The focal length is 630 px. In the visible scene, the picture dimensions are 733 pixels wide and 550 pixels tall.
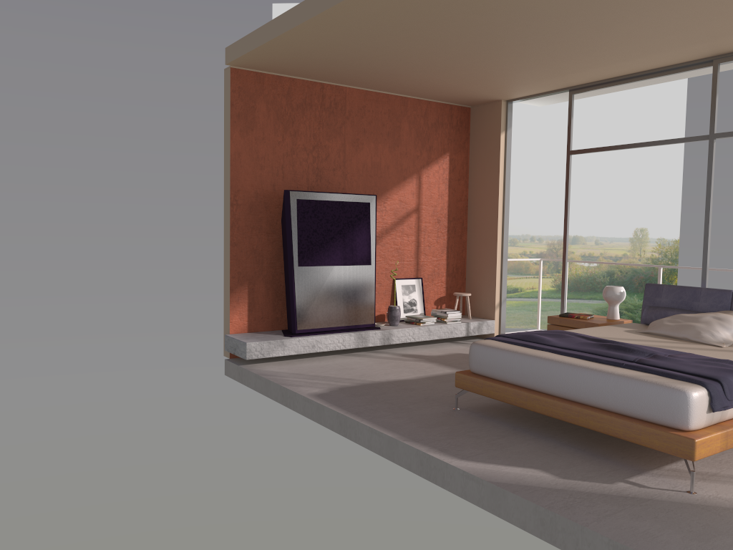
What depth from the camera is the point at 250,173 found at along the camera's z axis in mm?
6978

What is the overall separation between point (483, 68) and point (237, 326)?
3840 millimetres

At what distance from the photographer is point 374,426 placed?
183 inches

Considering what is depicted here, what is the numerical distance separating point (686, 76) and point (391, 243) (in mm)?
3812

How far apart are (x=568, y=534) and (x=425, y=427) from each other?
1571 mm

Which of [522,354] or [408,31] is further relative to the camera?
[408,31]

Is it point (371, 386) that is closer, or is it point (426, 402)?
point (426, 402)

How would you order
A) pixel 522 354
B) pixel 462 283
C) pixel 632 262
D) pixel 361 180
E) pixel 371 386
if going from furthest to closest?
pixel 632 262
pixel 462 283
pixel 361 180
pixel 371 386
pixel 522 354

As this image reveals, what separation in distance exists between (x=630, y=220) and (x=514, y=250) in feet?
15.0

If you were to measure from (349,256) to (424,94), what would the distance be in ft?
7.86

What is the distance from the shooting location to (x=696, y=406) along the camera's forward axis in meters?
3.62

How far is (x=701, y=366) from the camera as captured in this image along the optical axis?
13.3 feet

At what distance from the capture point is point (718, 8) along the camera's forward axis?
482 centimetres

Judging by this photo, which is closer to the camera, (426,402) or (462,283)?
(426,402)

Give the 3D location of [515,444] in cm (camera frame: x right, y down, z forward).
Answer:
(101, 115, 431)

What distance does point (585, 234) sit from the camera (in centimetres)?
2472

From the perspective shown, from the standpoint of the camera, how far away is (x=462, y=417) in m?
4.90

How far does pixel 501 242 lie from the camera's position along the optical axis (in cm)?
842

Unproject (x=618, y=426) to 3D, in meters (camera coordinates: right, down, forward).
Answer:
(1.55, 0.93, 3.91)

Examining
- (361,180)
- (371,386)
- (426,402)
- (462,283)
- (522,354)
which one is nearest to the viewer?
(522,354)

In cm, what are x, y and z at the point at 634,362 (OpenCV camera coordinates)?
(179, 58, 423)

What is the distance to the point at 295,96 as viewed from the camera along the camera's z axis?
722 centimetres

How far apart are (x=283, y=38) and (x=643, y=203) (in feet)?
71.9
